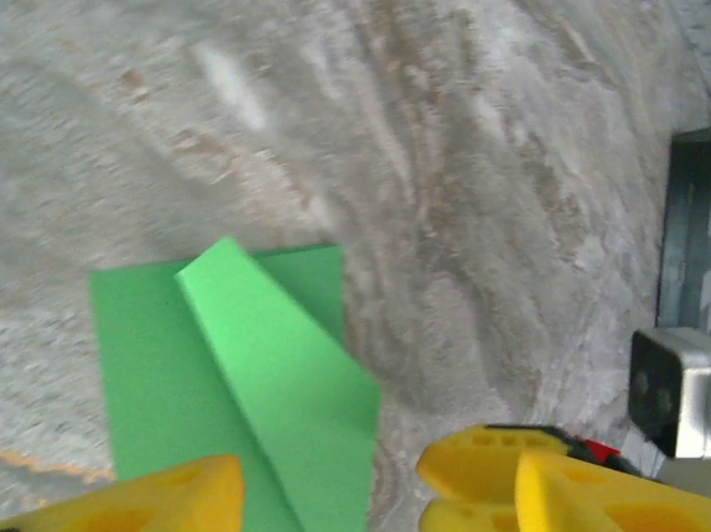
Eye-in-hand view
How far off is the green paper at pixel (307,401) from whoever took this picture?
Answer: 0.188 m.
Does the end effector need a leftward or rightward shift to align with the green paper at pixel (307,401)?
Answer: Left.
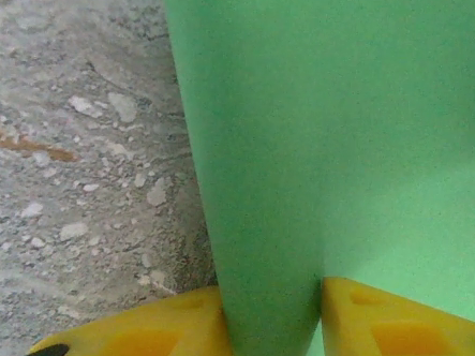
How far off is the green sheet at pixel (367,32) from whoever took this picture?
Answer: 0.077 m.
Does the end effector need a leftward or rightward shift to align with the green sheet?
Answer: Right.
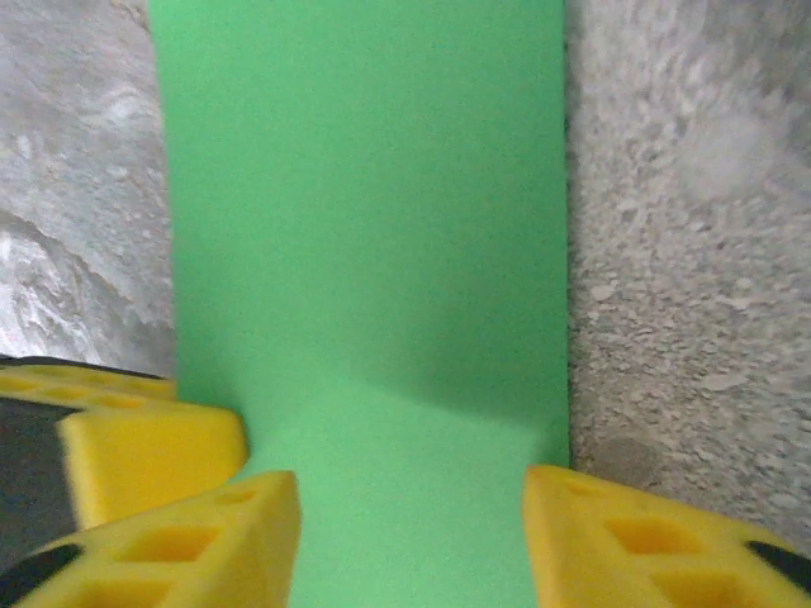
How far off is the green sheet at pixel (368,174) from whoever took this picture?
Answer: 0.101 m.
